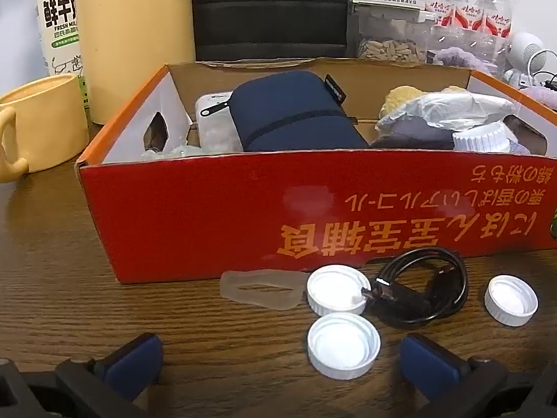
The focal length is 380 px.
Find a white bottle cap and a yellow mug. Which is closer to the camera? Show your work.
White bottle cap: pixel (341, 343), depth: about 14.9 cm
Yellow mug: pixel (37, 129), depth: about 28.2 cm
Depths: 14.9 < 28.2
Closer to the camera: white bottle cap
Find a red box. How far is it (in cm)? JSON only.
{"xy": [210, 215], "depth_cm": 16.3}
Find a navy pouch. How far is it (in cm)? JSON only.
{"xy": [288, 110], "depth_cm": 21.3}
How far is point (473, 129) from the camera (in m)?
0.217
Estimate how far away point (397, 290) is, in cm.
16.5
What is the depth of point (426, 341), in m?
0.124
